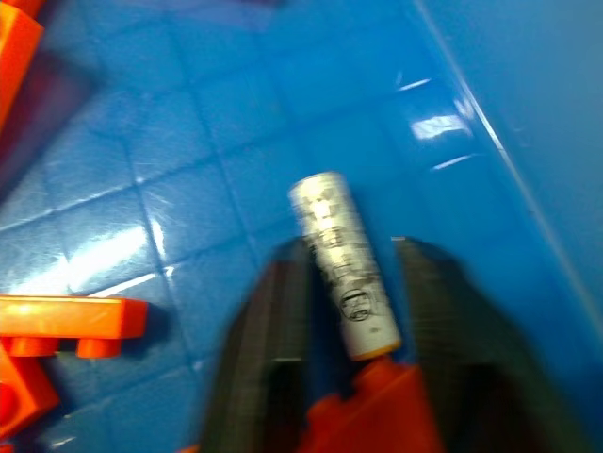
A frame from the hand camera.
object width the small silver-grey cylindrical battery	14 millimeters
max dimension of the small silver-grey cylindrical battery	51 millimeters
